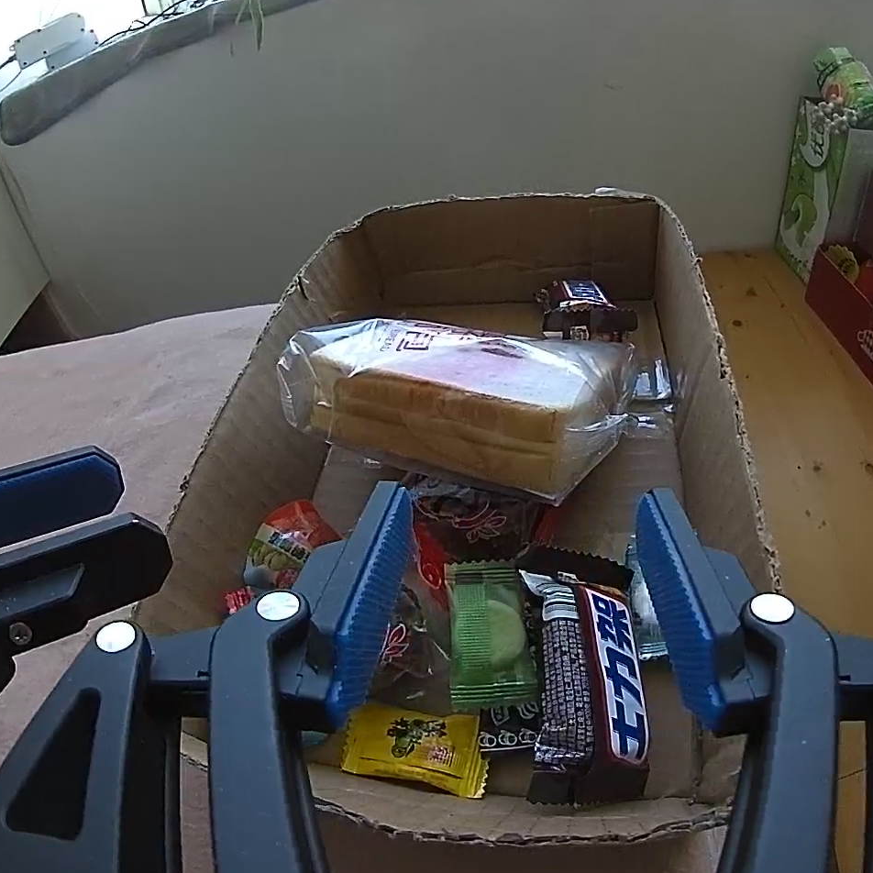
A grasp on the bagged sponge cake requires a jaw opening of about 4.8 centimetres.
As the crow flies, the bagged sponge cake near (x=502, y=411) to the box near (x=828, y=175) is 64.1 centimetres.
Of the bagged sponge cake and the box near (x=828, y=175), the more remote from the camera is the box.
